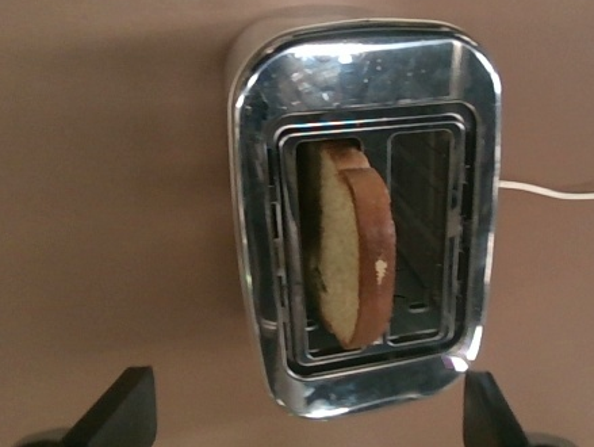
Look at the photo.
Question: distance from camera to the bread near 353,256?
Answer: 25.4 cm

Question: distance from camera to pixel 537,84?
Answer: 46.8 cm

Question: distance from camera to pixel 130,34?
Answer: 40.9 cm

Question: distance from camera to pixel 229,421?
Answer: 57.0 cm

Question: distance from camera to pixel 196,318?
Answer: 51.6 cm

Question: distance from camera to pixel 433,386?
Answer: 35.4 cm

